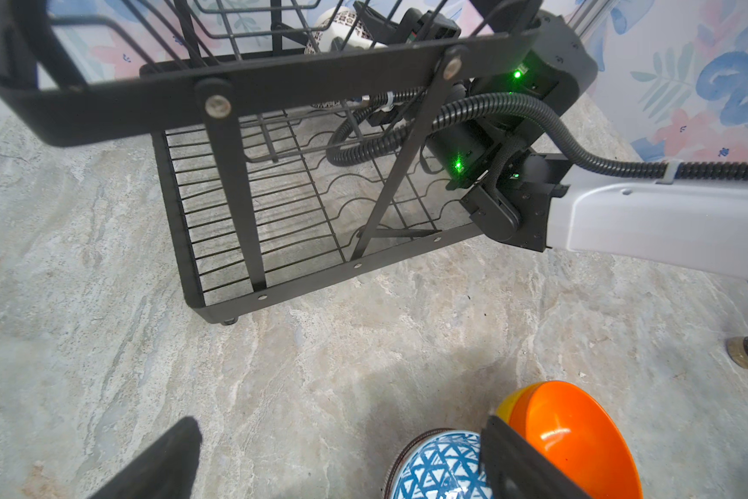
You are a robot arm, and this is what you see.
What distance along the pointing axis separates the jaws from the orange bowl @ x=558, y=417?
(1) 54.4 centimeters
(2) 25.3 centimeters
(3) 5.5 centimeters
(4) 11.8 centimeters
(4)
What distance along the pointing axis separates the jaws from the dish rack @ x=283, y=223?
(1) 27.6 centimeters
(2) 71.1 centimeters
(3) 44.3 centimeters
(1)
Tell me the sideways distance I'd have to cover to line up with the orange bowl @ x=558, y=417.
(1) 20.6 centimeters to the left
(2) 20.6 centimeters to the right
(2)
Is the dish rack @ x=283, y=223 on the gripper's right or left side?
(1) left
(2) right
(1)
